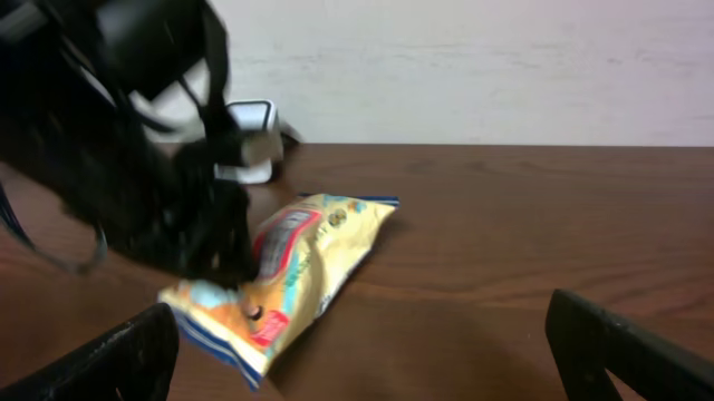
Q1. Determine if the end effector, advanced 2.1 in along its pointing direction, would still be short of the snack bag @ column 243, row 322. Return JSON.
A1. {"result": true}

